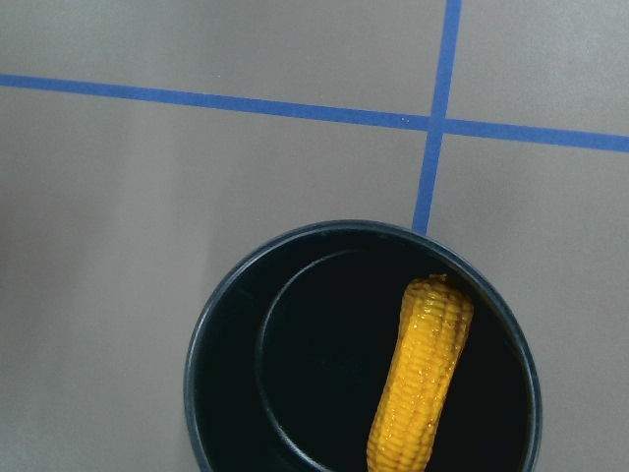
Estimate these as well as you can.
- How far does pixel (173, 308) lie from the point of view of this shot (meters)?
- ~0.338 m.
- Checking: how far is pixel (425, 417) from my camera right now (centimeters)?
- ~25.5 cm.
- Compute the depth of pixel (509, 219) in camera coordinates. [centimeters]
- ~29.2 cm.
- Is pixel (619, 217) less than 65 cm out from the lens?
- Yes.
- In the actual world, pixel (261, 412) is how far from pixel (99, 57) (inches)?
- ~11.9 in.
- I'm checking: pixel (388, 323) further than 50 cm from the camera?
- No.
